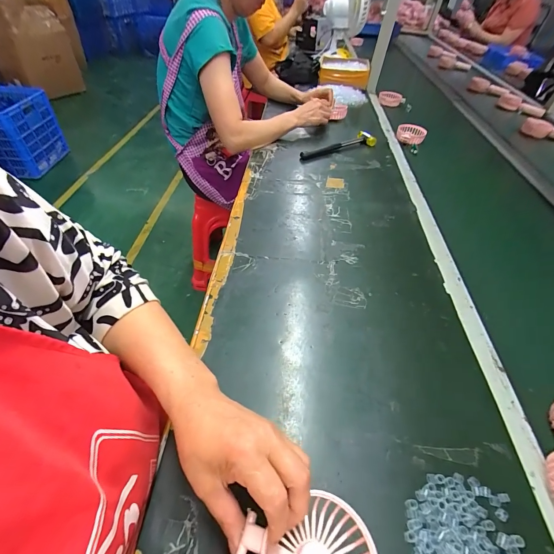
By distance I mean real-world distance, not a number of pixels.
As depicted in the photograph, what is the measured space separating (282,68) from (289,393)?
4.138 feet

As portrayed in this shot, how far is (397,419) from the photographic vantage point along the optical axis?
35.5 centimetres

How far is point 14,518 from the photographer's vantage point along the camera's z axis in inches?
6.59

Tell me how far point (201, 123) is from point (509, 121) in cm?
118.6

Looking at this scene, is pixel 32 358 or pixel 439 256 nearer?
pixel 32 358

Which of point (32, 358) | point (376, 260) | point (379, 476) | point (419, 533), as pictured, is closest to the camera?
point (32, 358)

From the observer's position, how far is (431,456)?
1.075 ft

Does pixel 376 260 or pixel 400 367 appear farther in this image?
pixel 376 260

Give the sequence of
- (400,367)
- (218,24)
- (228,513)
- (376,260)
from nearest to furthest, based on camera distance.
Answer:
1. (228,513)
2. (400,367)
3. (376,260)
4. (218,24)

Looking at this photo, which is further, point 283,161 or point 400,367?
point 283,161

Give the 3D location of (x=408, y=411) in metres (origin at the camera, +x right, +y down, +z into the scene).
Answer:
(0.163, 0.166, 0.362)

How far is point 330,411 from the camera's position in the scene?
0.361m

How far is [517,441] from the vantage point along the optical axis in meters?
0.345

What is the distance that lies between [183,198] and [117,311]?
152.4 centimetres

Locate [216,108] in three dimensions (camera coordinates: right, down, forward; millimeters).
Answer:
(-157, -436, 764)

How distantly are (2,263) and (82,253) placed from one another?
0.279 ft

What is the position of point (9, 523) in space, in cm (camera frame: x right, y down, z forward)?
(-15.0, 13.8, 16.5)

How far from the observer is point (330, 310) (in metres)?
0.463

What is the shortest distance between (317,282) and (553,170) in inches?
46.10

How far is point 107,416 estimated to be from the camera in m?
0.251

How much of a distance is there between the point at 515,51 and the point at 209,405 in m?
2.308

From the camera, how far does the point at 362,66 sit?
1.242 meters

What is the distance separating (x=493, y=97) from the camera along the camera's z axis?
1.278 m
